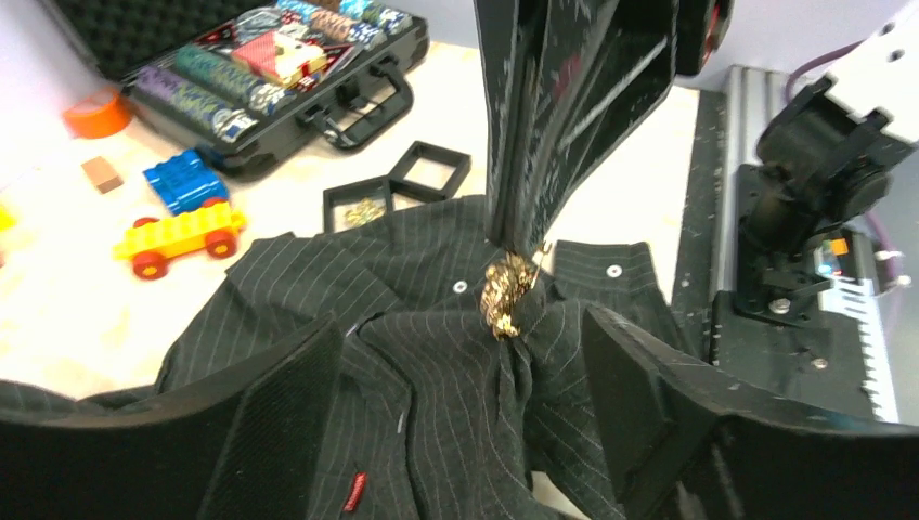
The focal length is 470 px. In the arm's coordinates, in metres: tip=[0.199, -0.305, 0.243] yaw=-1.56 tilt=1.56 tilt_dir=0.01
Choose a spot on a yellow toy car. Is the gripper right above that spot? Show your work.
Yellow toy car: at (178, 237)
Spot straight below the gripper: (482, 494)
Gap right in the picture ~ -0.279 m
Gap up in the picture ~ 0.213 m
Picture right, in the arm's axes = (cos(yaw), sin(yaw)) = (cos(-1.56), sin(-1.56)) = (0.011, -1.000)
Picture up, in the arm's axes = (-sin(yaw), cos(yaw)) = (1.000, 0.011)
Move = gap right * picture right + gap up * picture up = -0.279 * (0.011, -1.000) + 0.213 * (1.000, 0.011) = (0.210, 0.281) m
Target = tip + move = (0.199, -0.305) + (0.210, 0.281) = (0.409, -0.024) m
Distance to move = sqrt(0.210**2 + 0.281**2) = 0.351 m
Lined up (within 0.02 m)? 0.351 >= 0.02, so no
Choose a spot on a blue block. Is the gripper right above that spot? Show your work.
Blue block: at (186, 182)
Spot straight below the gripper: (482, 494)
Gap right in the picture ~ -0.288 m
Gap up in the picture ~ 0.276 m
Picture right, in the arm's axes = (cos(yaw), sin(yaw)) = (cos(-1.56), sin(-1.56)) = (0.011, -1.000)
Picture up, in the arm's axes = (-sin(yaw), cos(yaw)) = (1.000, 0.011)
Move = gap right * picture right + gap up * picture up = -0.288 * (0.011, -1.000) + 0.276 * (1.000, 0.011) = (0.273, 0.291) m
Target = tip + move = (0.199, -0.305) + (0.273, 0.291) = (0.472, -0.014) m
Distance to move = sqrt(0.273**2 + 0.291**2) = 0.399 m
Lined up (within 0.02 m)? 0.399 >= 0.02, so no
